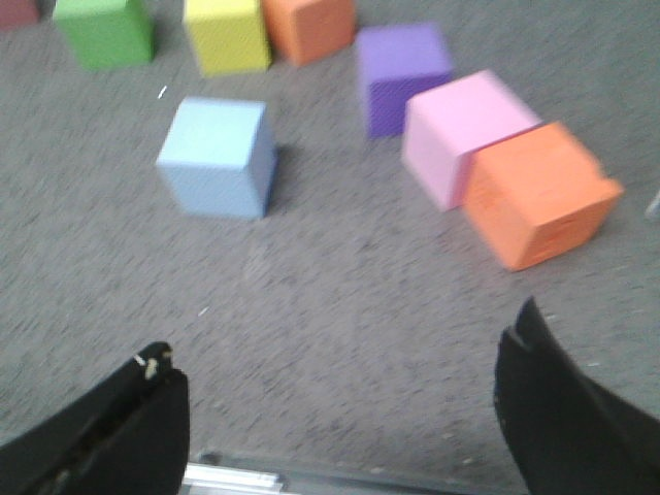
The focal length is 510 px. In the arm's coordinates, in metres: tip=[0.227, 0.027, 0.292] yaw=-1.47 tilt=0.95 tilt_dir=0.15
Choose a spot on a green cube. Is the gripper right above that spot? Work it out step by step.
Green cube: pixel (108, 33)
Where the gripper would land: (364, 492)
Gap right in the picture ≈ -0.205 m
Gap up in the picture ≈ 0.359 m
Picture right, in the arm's axes = (cos(yaw), sin(yaw)) = (cos(-1.47), sin(-1.47)) = (0.101, -0.995)
Picture up, in the arm's axes = (-sin(yaw), cos(yaw)) = (0.995, 0.101)
Move = gap right × picture right + gap up × picture up = -0.205 × (0.101, -0.995) + 0.359 × (0.995, 0.101) = (0.337, 0.240) m
Goal = tip + move = (0.227, 0.027) + (0.337, 0.240) = (0.564, 0.267) m
Length of the move = √(0.337² + 0.240²) = 0.414 m
Lined up (within 0.02 m)? 0.414 ≥ 0.02, so no
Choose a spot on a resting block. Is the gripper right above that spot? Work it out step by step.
Resting block: pixel (217, 160)
Where the gripper would land: (364, 492)
Gap right in the picture ≈ -0.085 m
Gap up in the picture ≈ 0.185 m
Picture right, in the arm's axes = (cos(yaw), sin(yaw)) = (cos(-1.47), sin(-1.47)) = (0.101, -0.995)
Picture up, in the arm's axes = (-sin(yaw), cos(yaw)) = (0.995, 0.101)
Move = gap right × picture right + gap up × picture up = -0.085 × (0.101, -0.995) + 0.185 × (0.995, 0.101) = (0.175, 0.103) m
Goal = tip + move = (0.227, 0.027) + (0.175, 0.103) = (0.402, 0.130) m
Length of the move = √(0.175² + 0.103²) = 0.203 m
Lined up (within 0.02 m)? 0.203 ≥ 0.02, so no
